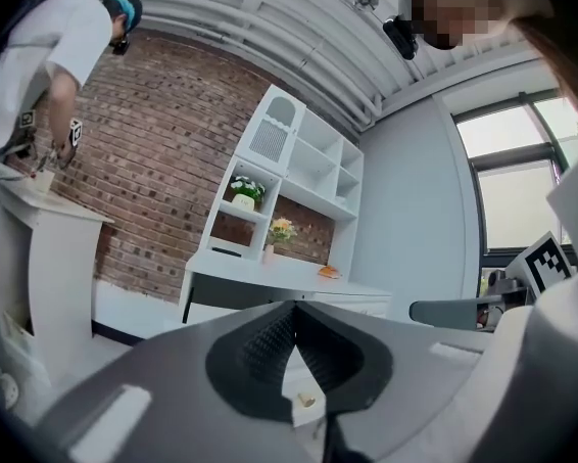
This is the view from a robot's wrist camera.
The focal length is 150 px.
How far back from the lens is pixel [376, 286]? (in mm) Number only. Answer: 1201
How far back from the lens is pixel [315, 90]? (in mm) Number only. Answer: 1263
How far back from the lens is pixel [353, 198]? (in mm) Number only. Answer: 1233
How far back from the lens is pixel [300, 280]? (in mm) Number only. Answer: 621
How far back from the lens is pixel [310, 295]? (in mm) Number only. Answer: 488
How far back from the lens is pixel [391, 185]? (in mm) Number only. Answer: 1312
